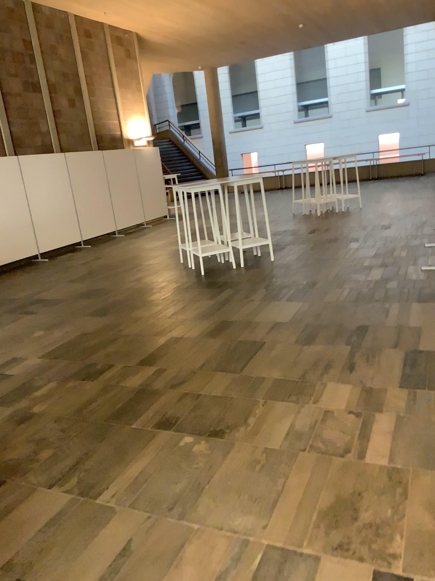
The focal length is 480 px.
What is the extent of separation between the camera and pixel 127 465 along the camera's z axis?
248 centimetres

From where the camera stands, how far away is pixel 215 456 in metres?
2.47

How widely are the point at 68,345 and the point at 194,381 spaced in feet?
4.99

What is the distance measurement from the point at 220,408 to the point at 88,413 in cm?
84

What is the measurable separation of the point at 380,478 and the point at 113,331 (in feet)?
9.58

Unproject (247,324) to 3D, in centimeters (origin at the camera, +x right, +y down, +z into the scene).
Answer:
(27, 36, 430)

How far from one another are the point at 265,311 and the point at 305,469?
240 cm

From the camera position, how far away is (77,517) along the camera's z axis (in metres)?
2.15

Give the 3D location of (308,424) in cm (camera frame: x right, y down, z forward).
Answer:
(50, 77, 265)

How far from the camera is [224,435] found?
8.67 feet

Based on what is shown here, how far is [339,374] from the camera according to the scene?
3174 mm

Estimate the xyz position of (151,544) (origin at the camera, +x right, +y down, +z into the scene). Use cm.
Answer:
(-26, 105, 195)

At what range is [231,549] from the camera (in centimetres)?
188

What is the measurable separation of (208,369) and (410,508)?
176 centimetres

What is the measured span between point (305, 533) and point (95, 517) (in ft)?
3.03

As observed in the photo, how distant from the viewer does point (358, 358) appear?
11.1 feet

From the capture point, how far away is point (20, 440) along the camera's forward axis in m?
2.83

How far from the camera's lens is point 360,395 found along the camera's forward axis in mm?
2885
